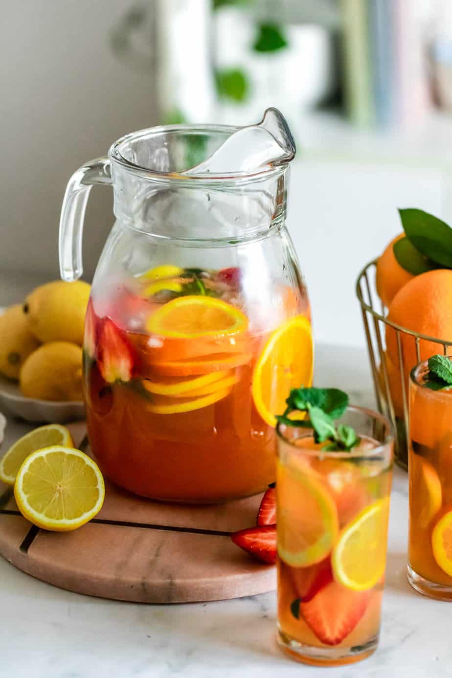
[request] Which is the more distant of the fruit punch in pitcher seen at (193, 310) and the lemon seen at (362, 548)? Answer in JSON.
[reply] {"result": "fruit punch in pitcher"}
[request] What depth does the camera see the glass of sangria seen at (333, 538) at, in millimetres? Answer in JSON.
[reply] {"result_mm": 671}
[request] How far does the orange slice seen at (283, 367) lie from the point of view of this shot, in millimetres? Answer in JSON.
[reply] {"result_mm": 812}
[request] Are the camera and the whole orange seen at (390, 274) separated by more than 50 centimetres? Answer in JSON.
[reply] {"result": true}
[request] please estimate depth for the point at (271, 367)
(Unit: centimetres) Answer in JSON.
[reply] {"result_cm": 80.4}
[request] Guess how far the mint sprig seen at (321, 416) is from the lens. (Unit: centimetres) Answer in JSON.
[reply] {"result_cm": 67.5}
